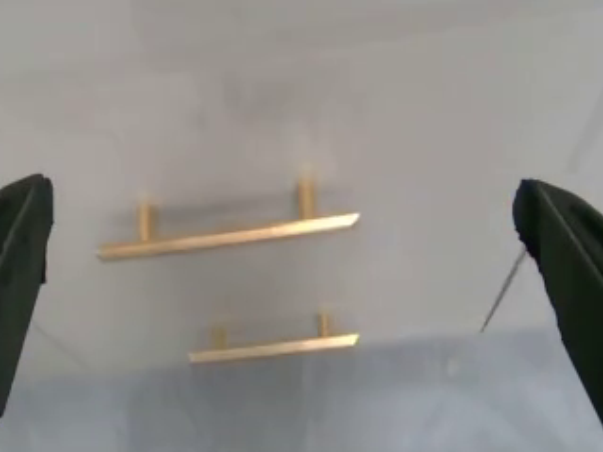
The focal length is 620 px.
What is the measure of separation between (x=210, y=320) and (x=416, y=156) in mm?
259

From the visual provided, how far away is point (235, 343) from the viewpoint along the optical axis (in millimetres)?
586

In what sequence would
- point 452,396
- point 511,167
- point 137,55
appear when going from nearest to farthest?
point 137,55, point 511,167, point 452,396

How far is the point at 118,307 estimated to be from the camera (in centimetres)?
47.8

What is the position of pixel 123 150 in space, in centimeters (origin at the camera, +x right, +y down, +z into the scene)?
(-8.8, -3.8, 29.9)

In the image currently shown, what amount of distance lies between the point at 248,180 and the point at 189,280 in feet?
0.436

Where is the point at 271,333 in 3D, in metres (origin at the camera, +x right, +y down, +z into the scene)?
(-0.030, 0.099, 0.572)

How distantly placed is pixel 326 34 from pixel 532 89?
11.6 cm

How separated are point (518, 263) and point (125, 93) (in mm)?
362

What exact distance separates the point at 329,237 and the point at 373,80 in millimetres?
152

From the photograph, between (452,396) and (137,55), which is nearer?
(137,55)

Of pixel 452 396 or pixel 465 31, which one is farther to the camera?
pixel 452 396

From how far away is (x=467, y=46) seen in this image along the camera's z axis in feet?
0.895

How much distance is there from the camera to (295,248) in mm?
421

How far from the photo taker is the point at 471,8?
25.3 centimetres

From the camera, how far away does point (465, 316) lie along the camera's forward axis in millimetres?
610

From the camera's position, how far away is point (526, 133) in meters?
0.341

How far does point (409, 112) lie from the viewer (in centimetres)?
30.7

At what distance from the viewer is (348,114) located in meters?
0.301

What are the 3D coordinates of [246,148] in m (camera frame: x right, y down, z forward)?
(-0.029, -0.040, 0.313)

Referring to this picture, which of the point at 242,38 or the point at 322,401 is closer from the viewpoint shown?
the point at 242,38

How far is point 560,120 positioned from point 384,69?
115 millimetres

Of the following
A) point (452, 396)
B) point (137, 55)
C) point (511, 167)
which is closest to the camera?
point (137, 55)
